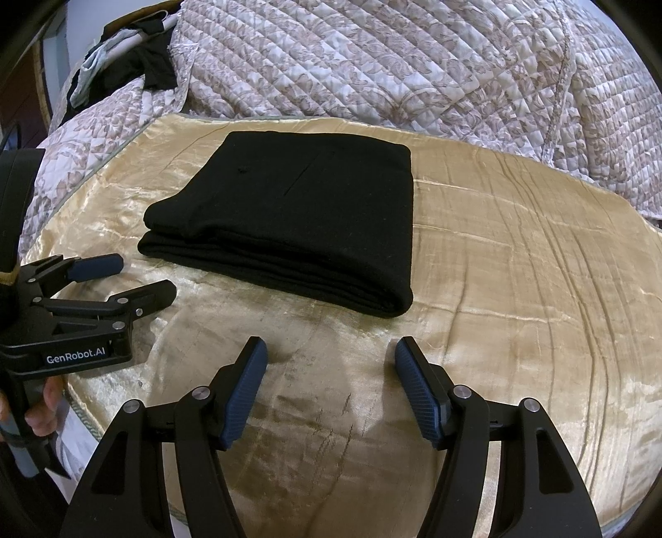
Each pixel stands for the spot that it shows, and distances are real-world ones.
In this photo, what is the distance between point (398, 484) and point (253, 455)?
0.200ft

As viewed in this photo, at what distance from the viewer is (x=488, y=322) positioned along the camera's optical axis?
0.394ft

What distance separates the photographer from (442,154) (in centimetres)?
27.1

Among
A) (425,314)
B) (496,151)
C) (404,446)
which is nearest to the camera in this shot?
(404,446)

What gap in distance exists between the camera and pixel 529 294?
13.0 centimetres

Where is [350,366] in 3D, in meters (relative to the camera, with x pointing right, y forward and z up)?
(0.010, 0.111, -0.041)

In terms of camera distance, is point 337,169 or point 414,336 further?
point 337,169

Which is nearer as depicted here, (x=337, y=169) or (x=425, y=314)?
(x=425, y=314)

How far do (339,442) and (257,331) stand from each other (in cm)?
6.8

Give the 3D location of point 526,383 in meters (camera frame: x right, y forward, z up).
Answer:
(0.101, 0.093, -0.054)

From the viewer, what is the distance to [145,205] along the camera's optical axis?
0.241 metres

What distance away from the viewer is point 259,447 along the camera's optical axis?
8.7cm

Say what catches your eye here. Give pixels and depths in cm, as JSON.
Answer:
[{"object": "pants", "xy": [298, 215], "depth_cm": 14.4}]

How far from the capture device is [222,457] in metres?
0.083

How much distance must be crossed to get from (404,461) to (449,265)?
11.8 cm

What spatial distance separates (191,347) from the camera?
12.0 cm

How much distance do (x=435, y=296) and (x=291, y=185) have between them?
12.1 centimetres

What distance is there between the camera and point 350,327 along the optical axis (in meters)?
0.124
